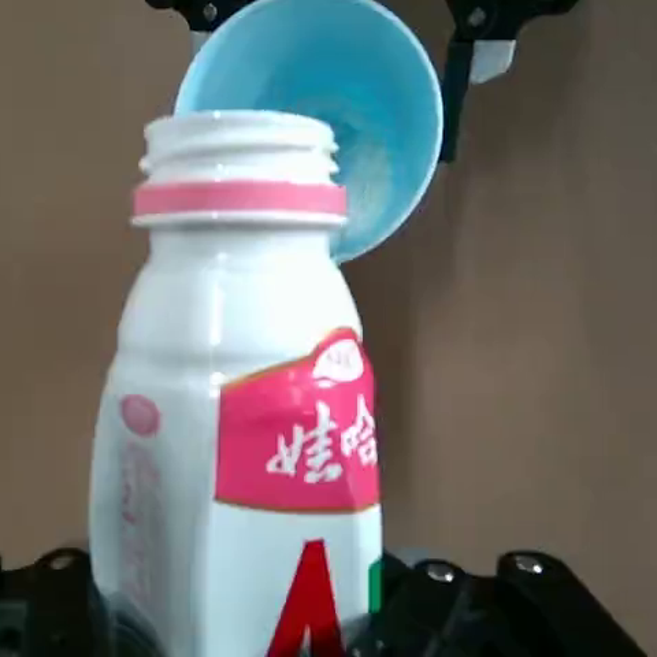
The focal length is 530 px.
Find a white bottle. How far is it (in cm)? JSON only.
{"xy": [237, 516], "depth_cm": 8.2}
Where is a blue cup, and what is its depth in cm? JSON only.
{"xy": [340, 62], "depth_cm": 14.9}
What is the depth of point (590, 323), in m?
0.21
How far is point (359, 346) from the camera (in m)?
0.09
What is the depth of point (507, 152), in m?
0.21
